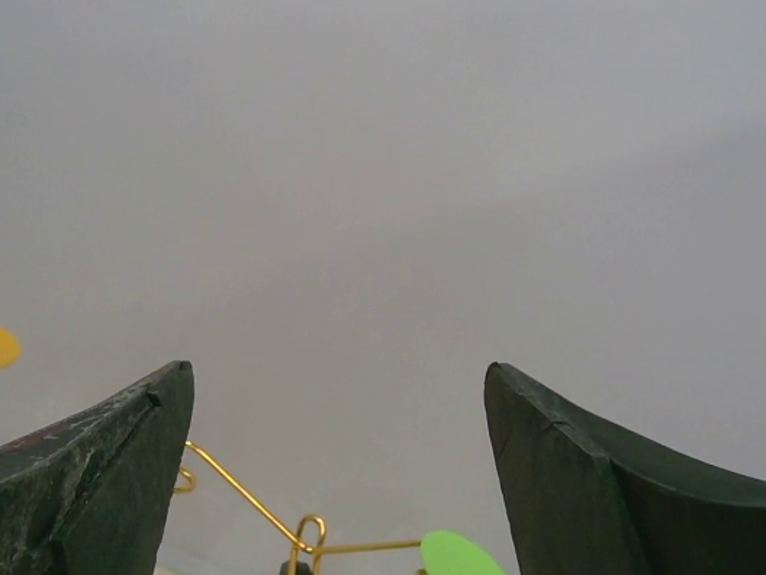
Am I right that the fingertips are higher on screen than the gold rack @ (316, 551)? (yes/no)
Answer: Yes.
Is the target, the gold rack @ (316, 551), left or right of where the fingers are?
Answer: The gold rack is positioned to the gripper's left.
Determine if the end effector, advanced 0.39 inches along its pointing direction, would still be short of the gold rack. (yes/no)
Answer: Yes.
